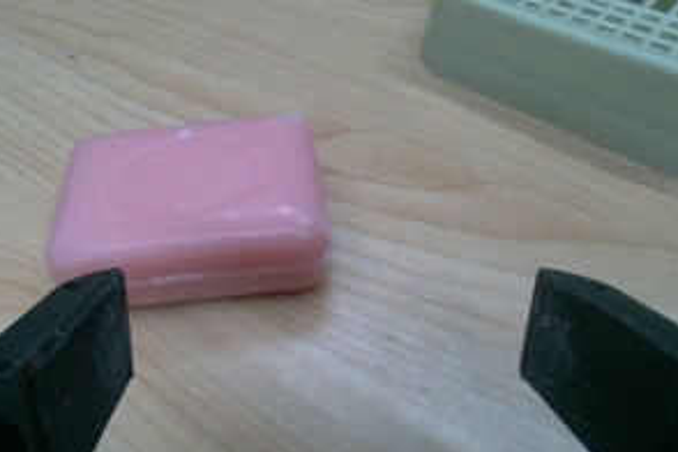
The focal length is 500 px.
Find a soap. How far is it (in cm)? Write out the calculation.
Pixel: (190, 206)
Edges: (55, 226), (323, 199)
Span in the image = √((323 - 55)² + (226 - 199)²) = 269 px
Physical span ≈ 7.4 cm
Distance from the camera = focal length × physical span / span in the image = 500 × 7.4 / 269 = 13.8 cm
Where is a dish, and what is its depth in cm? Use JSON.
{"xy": [605, 70], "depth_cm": 16.2}
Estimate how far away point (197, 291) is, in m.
0.141
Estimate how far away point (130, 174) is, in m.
0.145
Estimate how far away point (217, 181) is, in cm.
14.0
